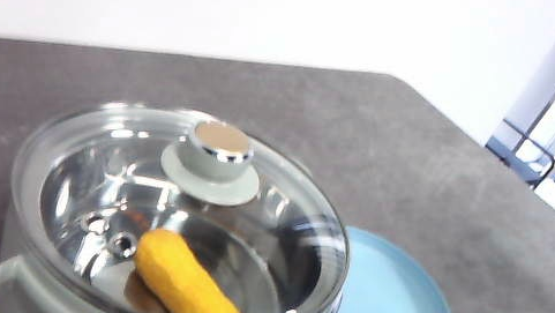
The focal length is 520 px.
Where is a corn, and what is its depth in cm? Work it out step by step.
Pixel: (167, 267)
Edges: (164, 302), (205, 271)
Size in the image = sqrt((205 - 164)^2 + (302 - 271)^2) = 51 px
Physical size: about 3.9 cm
Depth = focal length * physical size / size in the image = 520 * 3.9 / 51 = 39.8 cm
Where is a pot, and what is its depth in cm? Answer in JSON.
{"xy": [117, 171], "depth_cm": 41.4}
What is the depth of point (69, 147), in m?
0.379
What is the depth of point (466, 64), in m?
1.402
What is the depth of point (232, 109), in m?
0.802
